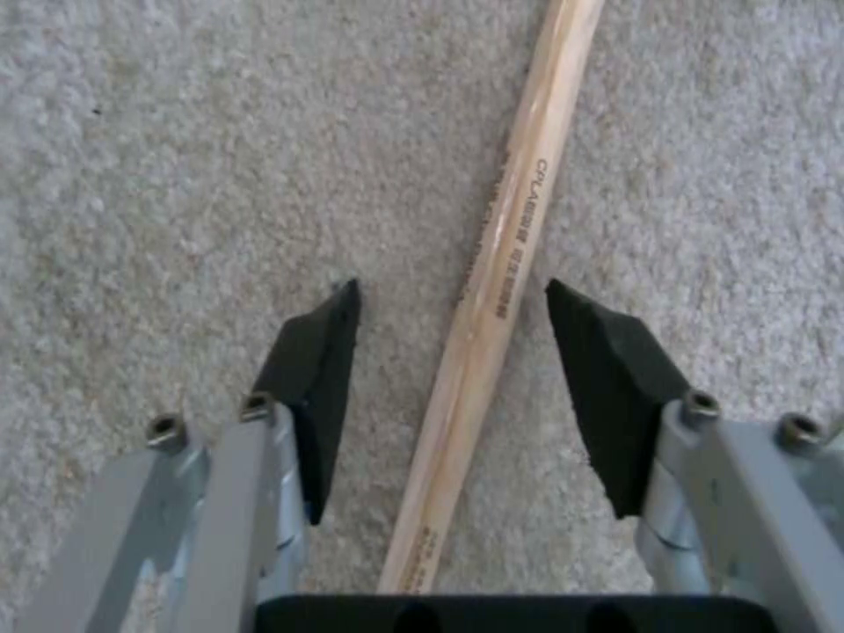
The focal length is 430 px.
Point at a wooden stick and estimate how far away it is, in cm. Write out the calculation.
Position in the image: (501, 265)
Endpoints: (464, 287), (519, 304)
Apparent span = √((519 - 464)² + (304 - 287)²) = 58 px
Actual span ≈ 1.7 cm
Distance from the camera = focal length × actual span / apparent span = 430 × 1.7 / 58 = 12.6 cm
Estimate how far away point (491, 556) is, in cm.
13.8
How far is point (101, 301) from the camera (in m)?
0.122
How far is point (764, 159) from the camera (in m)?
0.148
